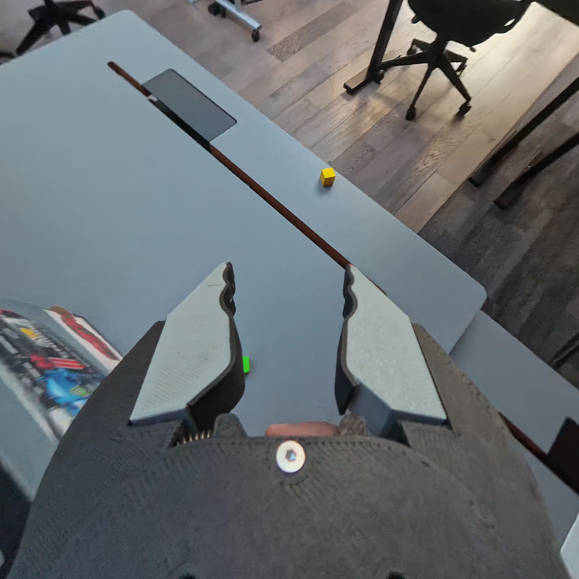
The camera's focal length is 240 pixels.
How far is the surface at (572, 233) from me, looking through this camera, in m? about 1.45 m
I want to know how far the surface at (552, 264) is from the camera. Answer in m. about 1.39 m
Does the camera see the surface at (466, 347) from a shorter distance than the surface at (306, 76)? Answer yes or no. yes
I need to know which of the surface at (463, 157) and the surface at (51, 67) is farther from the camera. the surface at (463, 157)
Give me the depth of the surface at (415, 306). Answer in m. about 0.49 m
